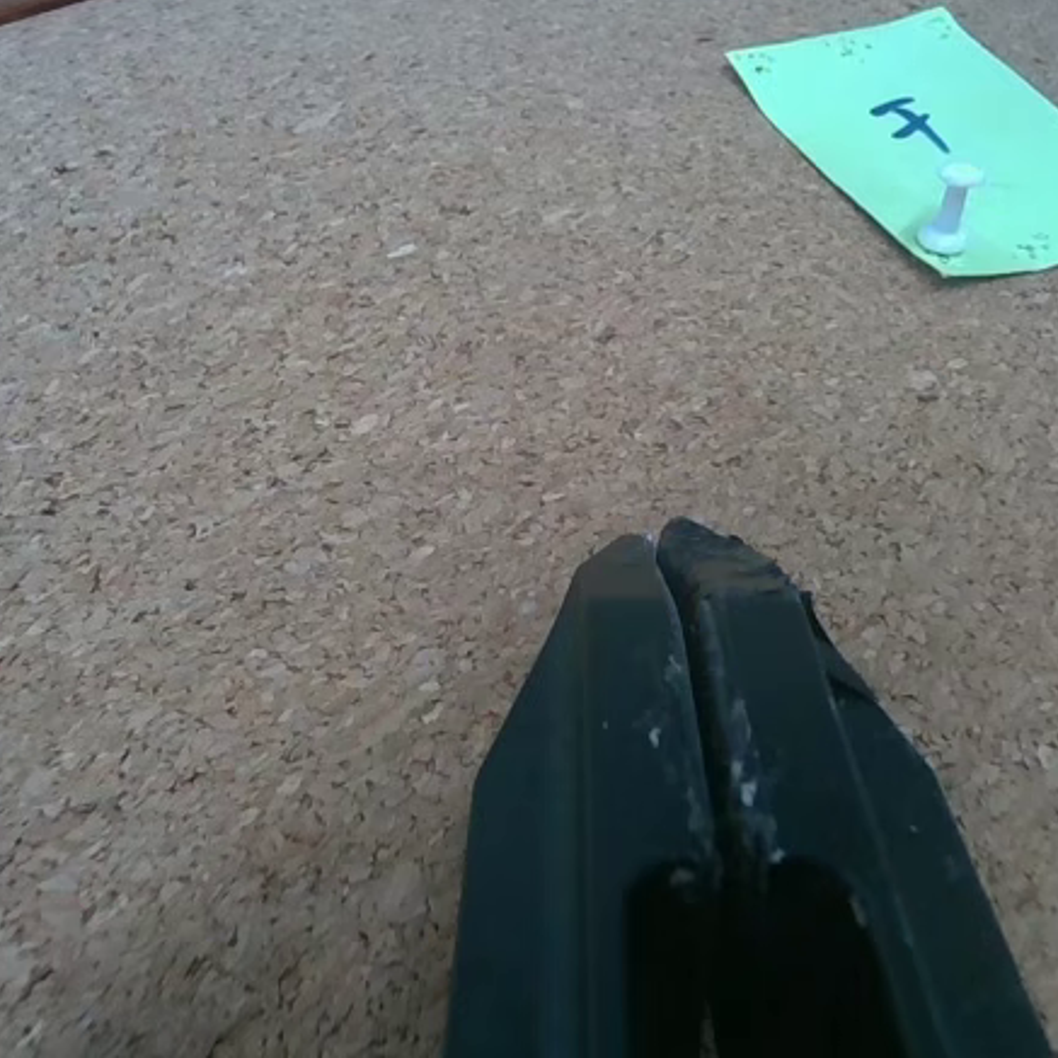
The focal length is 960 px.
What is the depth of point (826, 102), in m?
0.182
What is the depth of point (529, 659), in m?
0.101
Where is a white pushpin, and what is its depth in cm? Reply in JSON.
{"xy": [940, 236], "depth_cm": 15.2}
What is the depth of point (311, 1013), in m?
0.080
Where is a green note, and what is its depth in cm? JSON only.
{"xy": [887, 102], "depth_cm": 18.3}
